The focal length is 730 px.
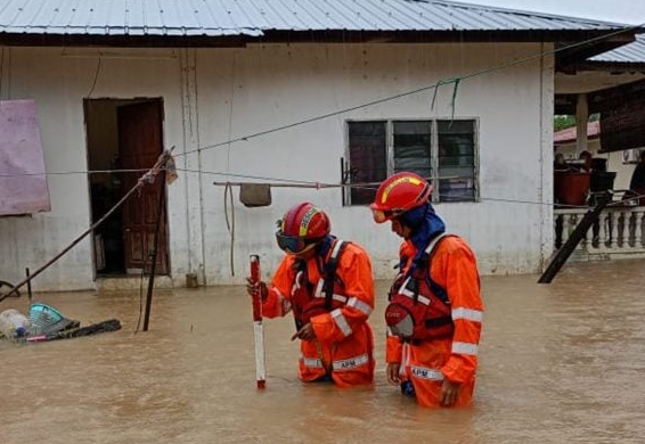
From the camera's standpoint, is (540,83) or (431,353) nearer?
(431,353)

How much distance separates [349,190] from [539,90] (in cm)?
327

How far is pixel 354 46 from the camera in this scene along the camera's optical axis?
34.3 ft

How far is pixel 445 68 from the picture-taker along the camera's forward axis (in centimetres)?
1079

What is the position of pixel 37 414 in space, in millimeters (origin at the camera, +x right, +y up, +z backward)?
(-1717, -1161, -4252)

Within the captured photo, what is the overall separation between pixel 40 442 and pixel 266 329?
135 inches

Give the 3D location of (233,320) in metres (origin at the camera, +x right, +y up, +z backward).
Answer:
(-0.94, -1.03, -7.55)

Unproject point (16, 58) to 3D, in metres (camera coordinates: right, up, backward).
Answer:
(-4.12, 2.20, -9.56)

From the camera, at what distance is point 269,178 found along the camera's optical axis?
404 inches

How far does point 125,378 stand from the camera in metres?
5.14

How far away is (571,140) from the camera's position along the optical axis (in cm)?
2515

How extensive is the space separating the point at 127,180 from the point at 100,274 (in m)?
1.91

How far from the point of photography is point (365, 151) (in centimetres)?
1063

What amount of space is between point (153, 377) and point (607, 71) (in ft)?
33.0

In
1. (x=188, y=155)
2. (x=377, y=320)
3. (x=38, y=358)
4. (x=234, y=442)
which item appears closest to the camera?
(x=234, y=442)

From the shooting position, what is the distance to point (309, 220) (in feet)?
14.5

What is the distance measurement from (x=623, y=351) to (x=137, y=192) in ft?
22.9

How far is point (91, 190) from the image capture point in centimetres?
1101

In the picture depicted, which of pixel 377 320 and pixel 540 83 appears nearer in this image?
pixel 377 320

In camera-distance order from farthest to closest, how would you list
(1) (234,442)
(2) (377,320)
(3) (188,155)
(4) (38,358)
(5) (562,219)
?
1. (5) (562,219)
2. (3) (188,155)
3. (2) (377,320)
4. (4) (38,358)
5. (1) (234,442)

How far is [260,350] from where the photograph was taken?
15.3ft

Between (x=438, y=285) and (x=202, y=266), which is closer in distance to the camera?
(x=438, y=285)

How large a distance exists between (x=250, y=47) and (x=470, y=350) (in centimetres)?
722
